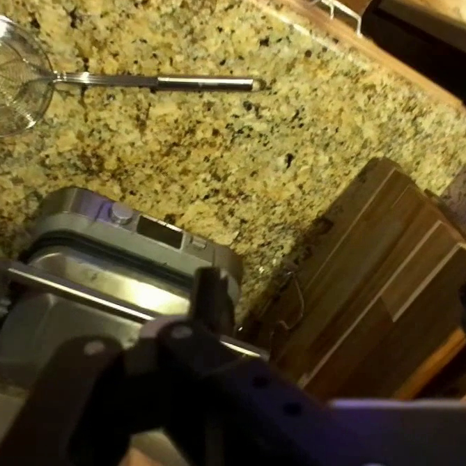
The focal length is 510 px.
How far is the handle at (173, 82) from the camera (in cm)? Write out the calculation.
Physical span ≈ 26.0 cm
Edges: (54, 79), (264, 85)
Span in the image = √((264 − 54)² + (85 − 79)²) = 210 px
Depth = focal length × physical span / span in the image = 510 × 26.0 / 210 = 63.1 cm
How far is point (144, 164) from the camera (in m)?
0.699
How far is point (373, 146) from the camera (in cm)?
71.8
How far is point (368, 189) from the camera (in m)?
0.707
